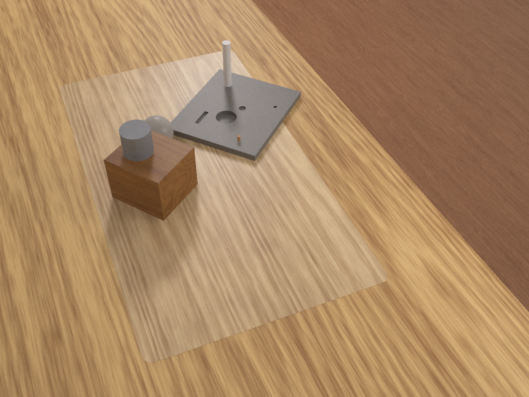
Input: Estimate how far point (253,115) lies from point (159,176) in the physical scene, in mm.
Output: 195
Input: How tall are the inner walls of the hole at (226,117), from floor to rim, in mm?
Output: 6
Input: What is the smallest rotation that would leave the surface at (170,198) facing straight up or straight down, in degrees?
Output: 90
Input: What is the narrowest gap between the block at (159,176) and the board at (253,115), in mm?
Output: 58
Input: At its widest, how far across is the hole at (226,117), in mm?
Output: 27
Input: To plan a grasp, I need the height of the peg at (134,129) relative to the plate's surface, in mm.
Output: 30
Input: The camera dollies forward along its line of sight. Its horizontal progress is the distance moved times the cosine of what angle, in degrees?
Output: 46
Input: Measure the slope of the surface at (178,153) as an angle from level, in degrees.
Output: 0
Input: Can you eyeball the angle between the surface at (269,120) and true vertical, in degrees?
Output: 90
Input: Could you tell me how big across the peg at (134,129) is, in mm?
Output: 33
